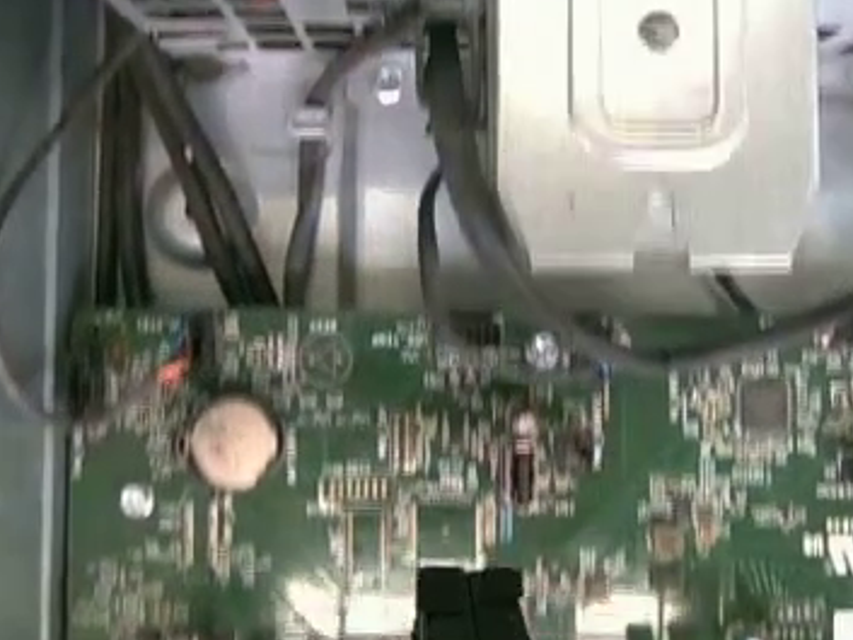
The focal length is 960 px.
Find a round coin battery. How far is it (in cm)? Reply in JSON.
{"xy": [230, 438], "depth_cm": 21.8}
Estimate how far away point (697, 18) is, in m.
0.14
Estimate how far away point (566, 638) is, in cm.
22.0
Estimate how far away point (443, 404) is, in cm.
22.4
